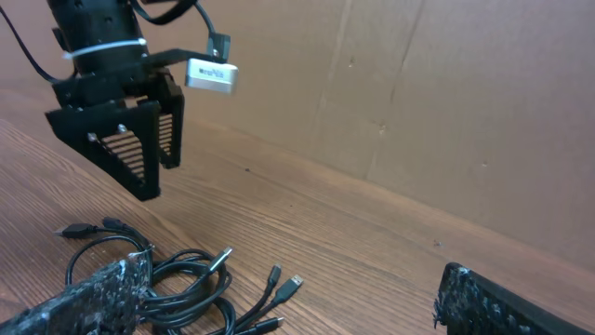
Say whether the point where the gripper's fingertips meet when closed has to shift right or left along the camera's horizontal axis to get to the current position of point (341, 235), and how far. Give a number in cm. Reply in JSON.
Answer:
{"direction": "right", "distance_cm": 7.0}

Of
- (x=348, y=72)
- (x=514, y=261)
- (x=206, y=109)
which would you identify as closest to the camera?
(x=514, y=261)

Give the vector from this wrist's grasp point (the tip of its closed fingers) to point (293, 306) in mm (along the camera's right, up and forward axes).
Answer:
(-2, -114, 223)

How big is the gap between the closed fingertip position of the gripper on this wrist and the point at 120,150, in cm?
18.8

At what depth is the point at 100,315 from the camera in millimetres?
73

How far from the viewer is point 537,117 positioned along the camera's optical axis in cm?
48.2

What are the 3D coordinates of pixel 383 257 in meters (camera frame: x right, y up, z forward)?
(0.124, -0.128, 0.421)

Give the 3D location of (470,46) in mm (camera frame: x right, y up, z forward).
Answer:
(296, 202, 504)

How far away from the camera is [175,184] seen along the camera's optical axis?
1.612ft

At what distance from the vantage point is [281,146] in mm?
738

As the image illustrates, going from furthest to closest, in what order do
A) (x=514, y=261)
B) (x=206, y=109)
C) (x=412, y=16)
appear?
(x=206, y=109), (x=412, y=16), (x=514, y=261)

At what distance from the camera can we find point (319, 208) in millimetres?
508

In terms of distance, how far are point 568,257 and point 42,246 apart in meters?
0.764

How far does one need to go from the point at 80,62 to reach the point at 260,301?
267 millimetres

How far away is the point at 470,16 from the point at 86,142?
570mm

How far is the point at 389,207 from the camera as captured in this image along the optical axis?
1.829 feet

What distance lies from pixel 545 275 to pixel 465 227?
0.415 ft

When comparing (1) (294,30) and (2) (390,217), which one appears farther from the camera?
(1) (294,30)

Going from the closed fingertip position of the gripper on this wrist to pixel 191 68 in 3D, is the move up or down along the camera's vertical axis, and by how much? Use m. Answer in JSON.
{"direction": "up", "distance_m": 0.116}

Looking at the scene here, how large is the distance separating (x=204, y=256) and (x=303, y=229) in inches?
6.07

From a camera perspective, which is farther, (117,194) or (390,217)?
(390,217)

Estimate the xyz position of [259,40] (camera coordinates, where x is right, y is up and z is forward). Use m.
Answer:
(-0.082, 0.291, 0.700)

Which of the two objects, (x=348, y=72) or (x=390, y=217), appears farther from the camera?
(x=348, y=72)

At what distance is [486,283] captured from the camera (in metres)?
0.077

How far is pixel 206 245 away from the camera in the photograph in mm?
378

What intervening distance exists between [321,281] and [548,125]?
44.3cm

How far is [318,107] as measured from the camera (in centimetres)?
66.8
